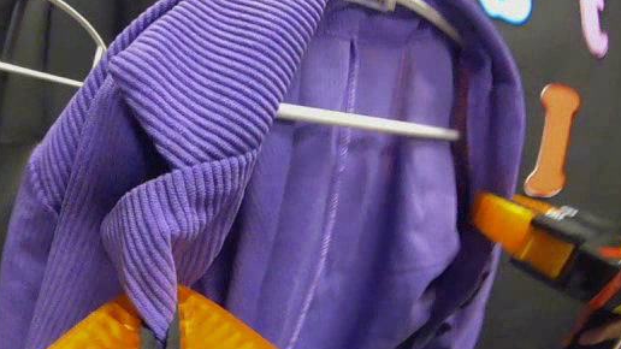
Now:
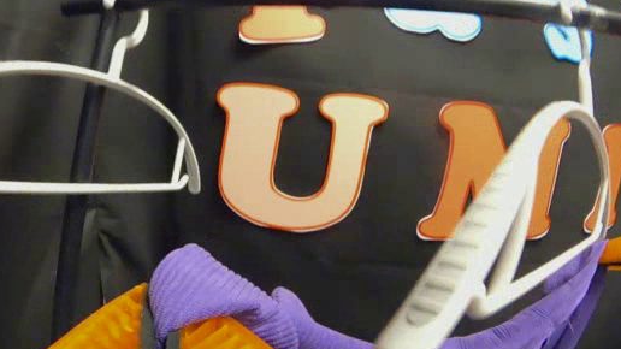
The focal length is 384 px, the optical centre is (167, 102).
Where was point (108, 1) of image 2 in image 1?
out of view
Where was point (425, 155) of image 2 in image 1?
hidden
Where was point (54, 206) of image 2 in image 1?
[4, 135]
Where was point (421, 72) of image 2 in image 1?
hidden
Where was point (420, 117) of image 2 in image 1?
hidden
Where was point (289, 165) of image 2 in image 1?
hidden
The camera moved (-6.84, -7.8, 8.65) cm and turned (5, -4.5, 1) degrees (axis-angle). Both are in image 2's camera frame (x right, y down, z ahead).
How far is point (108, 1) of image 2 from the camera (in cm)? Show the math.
In image 1: out of view, so can't triangulate
Depth: about 29.9 cm
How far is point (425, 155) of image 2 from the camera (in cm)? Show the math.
In image 1: hidden, so can't triangulate
Depth: about 62.2 cm
